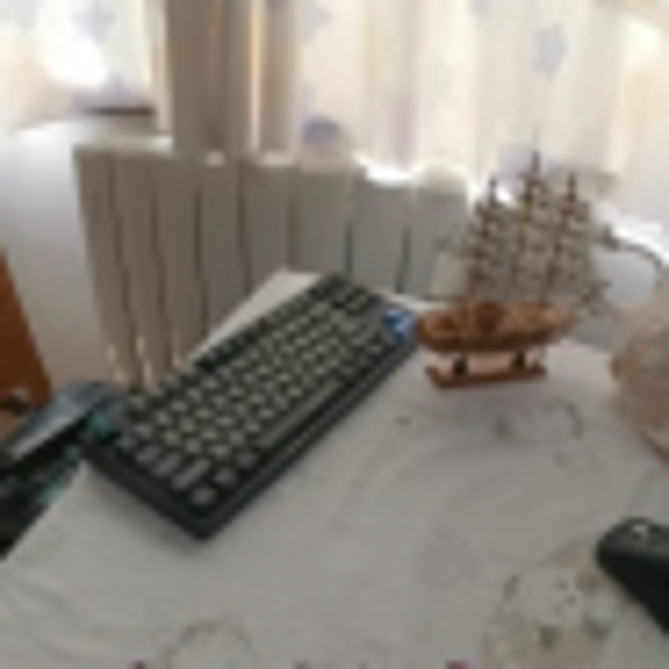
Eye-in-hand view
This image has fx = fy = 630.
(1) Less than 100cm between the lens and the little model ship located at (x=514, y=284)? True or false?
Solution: true
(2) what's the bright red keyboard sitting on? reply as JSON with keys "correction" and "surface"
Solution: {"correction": "the keyboard is dark, not bright red", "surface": "pale patterned tabletop"}
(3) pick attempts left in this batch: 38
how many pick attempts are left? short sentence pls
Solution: There are 38 pick attempts left.
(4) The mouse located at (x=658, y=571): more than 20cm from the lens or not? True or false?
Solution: true
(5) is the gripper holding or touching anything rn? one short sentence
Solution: No, nothing is seen being held or touched by the gripper.
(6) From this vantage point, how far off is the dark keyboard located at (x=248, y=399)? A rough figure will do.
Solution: 52cm or so.
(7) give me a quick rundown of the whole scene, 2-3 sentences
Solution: A pale, patterned tabletop holds a dark keyboard, a model sailing ship on a stand and a dark mouse at the right edge. Behind it are a light-coloured radiator and bright windows with pale curtains. The image is quite blurry.
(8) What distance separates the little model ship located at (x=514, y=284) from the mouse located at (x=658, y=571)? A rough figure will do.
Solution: It comes to 29cm.
